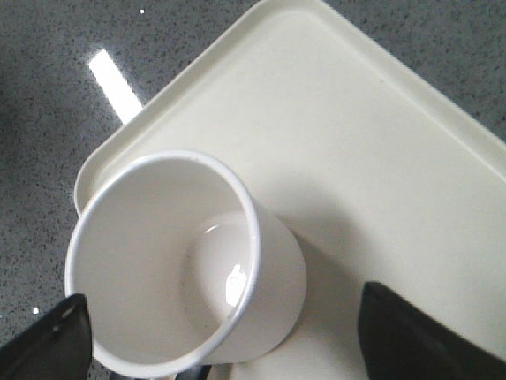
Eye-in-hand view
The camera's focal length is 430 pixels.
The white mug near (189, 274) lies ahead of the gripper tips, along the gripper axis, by 14 centimeters.
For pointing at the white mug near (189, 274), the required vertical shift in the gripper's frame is down.
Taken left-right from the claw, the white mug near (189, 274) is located 2 centimeters left.
